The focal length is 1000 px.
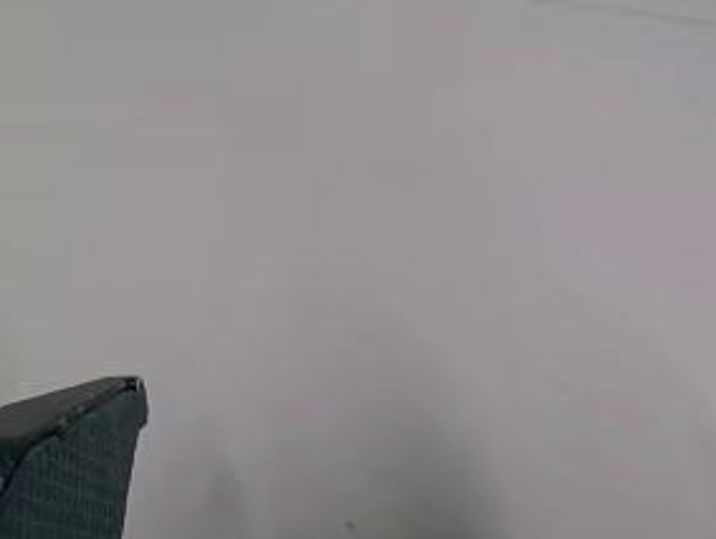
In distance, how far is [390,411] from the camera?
6.28 inches

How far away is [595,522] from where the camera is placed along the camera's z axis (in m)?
0.149

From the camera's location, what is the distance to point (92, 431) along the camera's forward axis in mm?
89

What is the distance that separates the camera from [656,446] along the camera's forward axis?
0.165m

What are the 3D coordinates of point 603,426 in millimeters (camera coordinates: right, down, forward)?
(41, 26, 166)

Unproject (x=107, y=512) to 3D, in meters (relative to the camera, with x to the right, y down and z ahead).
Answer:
(-0.023, 0.023, 0.093)

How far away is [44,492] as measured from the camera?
7.6 cm

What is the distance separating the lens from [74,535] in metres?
0.082

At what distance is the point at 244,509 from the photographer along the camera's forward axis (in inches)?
5.42

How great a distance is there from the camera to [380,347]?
171mm

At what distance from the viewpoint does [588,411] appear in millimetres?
169

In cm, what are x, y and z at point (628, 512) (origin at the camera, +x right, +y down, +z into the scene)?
(4.2, 3.8, 15.2)
